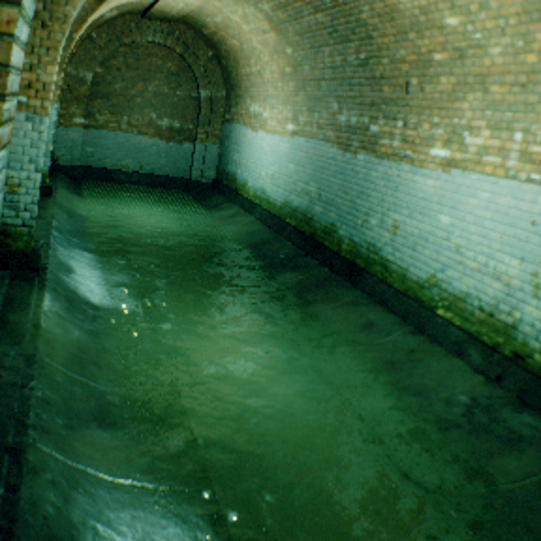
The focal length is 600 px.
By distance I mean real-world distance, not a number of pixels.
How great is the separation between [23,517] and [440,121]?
6.14 meters

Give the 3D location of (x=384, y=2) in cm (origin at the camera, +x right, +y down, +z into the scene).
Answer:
(138, -334, 741)

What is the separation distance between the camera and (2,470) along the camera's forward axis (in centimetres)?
332

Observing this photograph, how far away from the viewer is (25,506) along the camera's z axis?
313cm

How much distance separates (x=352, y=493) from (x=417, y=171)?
4.34 meters

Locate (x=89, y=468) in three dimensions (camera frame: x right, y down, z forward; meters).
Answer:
(-1.18, 1.26, 3.87)

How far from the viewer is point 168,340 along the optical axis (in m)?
6.81

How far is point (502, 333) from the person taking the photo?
6.33m

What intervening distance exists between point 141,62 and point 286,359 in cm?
1180

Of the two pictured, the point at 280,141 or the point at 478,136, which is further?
the point at 280,141

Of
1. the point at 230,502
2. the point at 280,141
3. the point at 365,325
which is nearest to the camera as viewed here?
the point at 230,502

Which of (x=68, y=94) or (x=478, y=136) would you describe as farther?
(x=68, y=94)

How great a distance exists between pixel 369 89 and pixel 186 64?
9.01 meters

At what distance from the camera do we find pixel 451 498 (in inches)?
186

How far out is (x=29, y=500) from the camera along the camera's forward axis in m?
3.19

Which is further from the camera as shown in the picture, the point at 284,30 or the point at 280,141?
the point at 280,141

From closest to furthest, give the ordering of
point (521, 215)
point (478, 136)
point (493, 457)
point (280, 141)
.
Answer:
point (493, 457), point (521, 215), point (478, 136), point (280, 141)

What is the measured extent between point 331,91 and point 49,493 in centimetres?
815

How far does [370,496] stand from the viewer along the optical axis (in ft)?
15.6

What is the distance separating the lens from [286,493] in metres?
4.56

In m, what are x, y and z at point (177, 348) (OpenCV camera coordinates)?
(-1.06, 0.84, 6.66)

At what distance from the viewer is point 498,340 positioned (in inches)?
251

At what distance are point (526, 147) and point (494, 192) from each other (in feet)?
1.93
